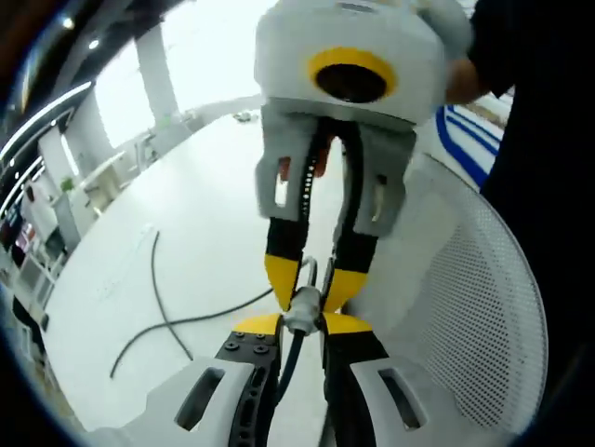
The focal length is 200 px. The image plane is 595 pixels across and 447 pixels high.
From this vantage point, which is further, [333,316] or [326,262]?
[326,262]

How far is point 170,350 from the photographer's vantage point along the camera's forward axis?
9.40 inches

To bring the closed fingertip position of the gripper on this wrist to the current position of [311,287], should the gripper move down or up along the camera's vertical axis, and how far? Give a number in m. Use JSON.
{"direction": "up", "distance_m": 0.020}

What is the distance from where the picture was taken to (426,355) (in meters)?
0.151

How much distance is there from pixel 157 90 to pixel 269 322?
3.118m

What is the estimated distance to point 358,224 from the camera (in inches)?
3.84

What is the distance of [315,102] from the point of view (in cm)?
6.9

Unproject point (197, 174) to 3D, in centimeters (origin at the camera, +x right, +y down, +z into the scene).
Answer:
(-42.8, -21.1, 71.7)

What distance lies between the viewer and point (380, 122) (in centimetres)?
7.4

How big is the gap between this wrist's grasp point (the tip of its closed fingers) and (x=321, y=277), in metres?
0.231

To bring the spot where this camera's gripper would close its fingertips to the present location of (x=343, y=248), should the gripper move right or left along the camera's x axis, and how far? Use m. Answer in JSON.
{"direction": "right", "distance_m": 0.019}

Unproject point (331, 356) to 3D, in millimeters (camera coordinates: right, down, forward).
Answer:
(12, 52, 66)

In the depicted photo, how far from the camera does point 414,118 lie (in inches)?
2.37

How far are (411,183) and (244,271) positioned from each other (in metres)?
0.324

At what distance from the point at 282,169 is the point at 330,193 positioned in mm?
437

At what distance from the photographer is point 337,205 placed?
1.582ft

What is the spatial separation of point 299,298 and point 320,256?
0.873ft

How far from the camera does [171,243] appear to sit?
43.6cm

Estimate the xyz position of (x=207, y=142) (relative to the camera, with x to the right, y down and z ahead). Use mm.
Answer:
(-575, -511, 1043)

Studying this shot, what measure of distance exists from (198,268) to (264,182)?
1.183ft

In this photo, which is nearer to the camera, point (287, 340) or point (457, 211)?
point (457, 211)

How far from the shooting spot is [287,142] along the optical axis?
0.297 ft

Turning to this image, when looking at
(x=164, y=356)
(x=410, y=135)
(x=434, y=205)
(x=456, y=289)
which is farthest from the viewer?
(x=164, y=356)

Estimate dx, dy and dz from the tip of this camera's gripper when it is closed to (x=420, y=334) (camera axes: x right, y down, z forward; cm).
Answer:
(13.5, 6.8, 5.5)

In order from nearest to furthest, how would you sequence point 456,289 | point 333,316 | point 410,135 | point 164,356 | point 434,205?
point 410,135, point 333,316, point 456,289, point 434,205, point 164,356

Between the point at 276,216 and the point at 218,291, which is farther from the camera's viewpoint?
the point at 218,291

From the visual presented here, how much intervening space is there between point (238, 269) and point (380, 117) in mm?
362
